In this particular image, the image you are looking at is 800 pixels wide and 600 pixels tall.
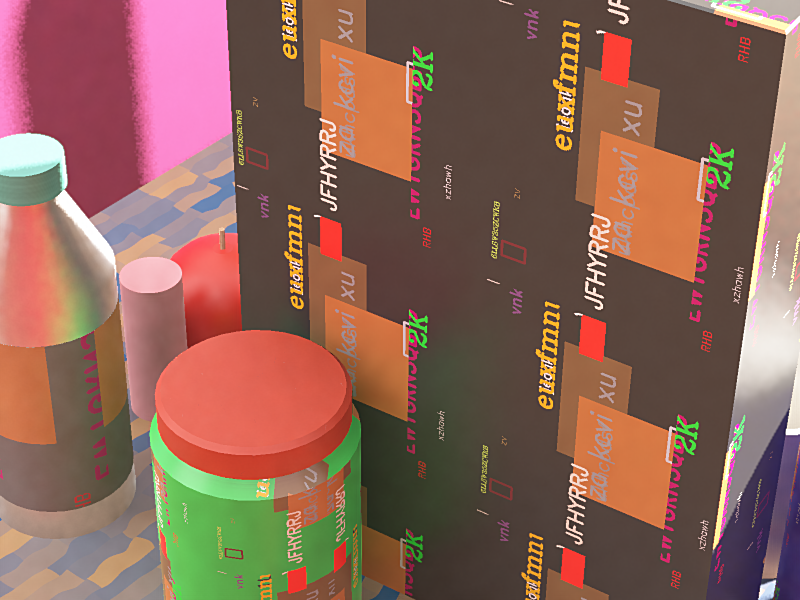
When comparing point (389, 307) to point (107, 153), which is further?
point (107, 153)

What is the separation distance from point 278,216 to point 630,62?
0.169m

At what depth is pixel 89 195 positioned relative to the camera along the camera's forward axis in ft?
4.986

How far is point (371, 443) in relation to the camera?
0.736 metres

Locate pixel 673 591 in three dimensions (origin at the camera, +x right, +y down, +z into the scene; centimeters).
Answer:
(9.6, 10.3, 68.6)

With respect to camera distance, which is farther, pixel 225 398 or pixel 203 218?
pixel 203 218

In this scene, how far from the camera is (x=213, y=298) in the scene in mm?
850

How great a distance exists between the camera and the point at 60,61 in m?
1.436

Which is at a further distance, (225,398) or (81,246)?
(81,246)

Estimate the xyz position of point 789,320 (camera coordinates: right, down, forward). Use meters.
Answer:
(0.130, 0.007, 0.651)

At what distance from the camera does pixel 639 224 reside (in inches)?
24.04

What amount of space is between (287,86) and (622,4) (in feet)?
0.460

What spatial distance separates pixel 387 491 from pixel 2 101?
0.748 metres

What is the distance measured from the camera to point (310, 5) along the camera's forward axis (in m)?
0.641

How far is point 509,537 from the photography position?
719mm

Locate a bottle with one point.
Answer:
[58,355]

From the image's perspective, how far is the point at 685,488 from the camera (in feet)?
2.156

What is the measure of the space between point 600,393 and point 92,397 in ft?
0.708
